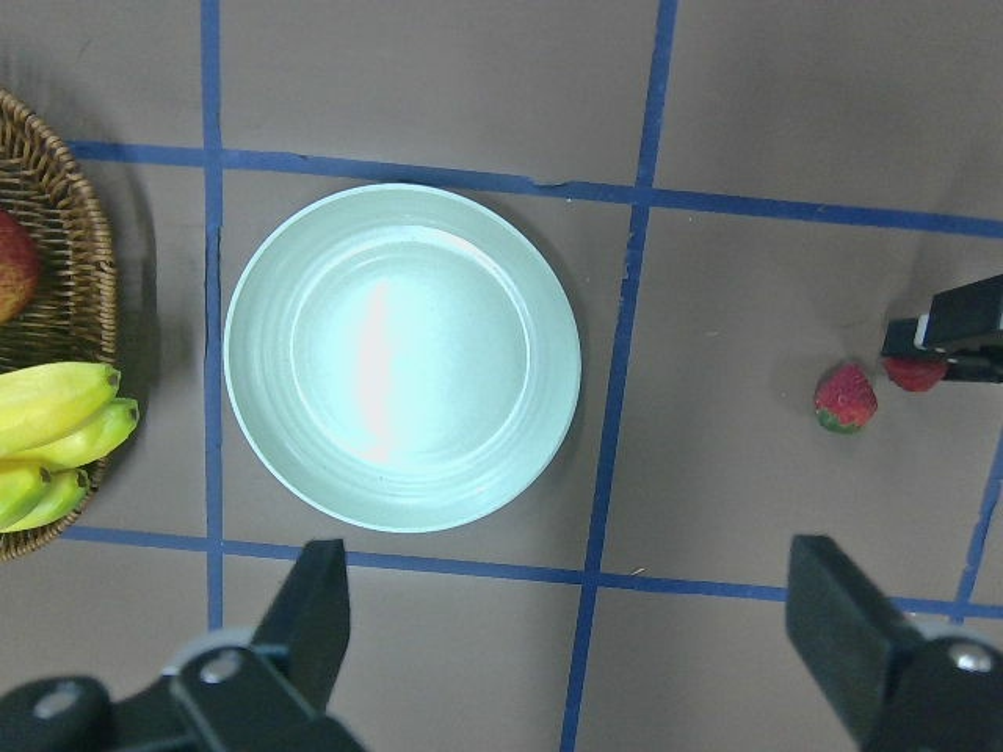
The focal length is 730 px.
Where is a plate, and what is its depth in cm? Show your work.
Position in the image: (401, 353)
Edges: (274, 231), (528, 485)
Size in the image = √((528 - 274)² + (485 - 231)²) = 359 px
True size ≈ 19.7 cm
Depth = focal length · true size / size in the image = 730 · 19.7 / 359 = 40.1 cm
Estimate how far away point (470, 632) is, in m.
0.474
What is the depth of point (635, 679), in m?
0.482
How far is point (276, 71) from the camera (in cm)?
39.2
